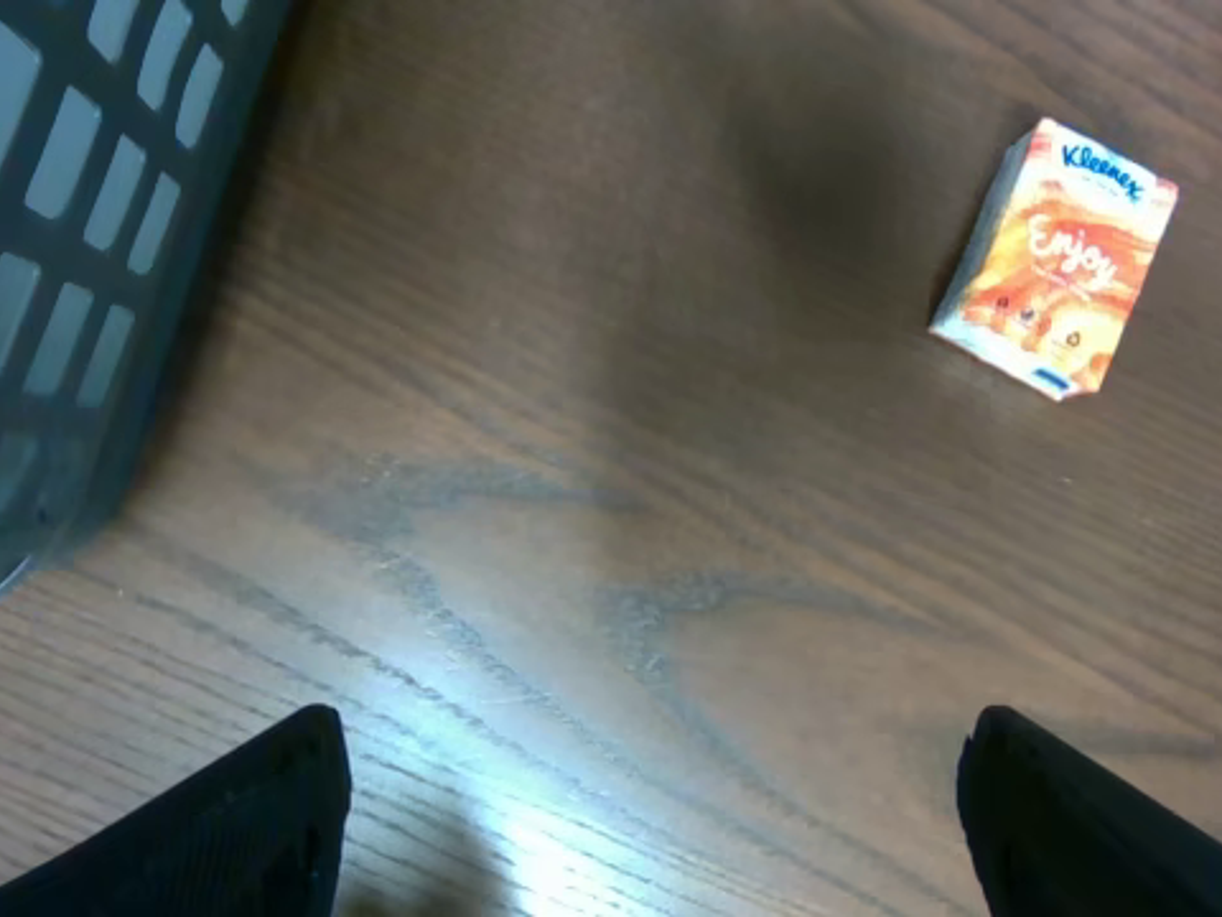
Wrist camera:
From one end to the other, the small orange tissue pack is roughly 7 centimeters.
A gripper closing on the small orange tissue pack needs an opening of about 5 centimeters.
